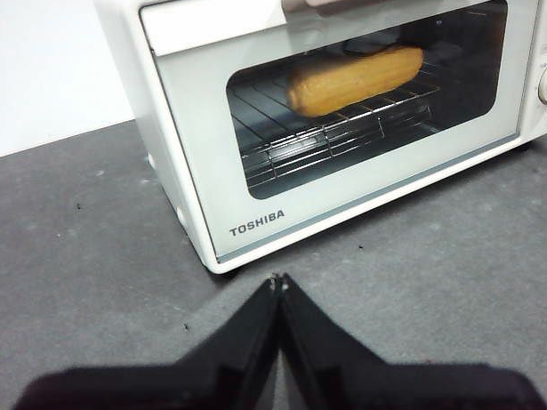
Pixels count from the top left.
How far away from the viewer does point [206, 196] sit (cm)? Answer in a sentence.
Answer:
The distance between the camera and point [206, 196] comes out to 25.3 centimeters.
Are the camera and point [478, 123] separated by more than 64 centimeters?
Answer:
no
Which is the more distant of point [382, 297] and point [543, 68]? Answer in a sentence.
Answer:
Between point [382, 297] and point [543, 68], the more distant from the lens is point [543, 68].
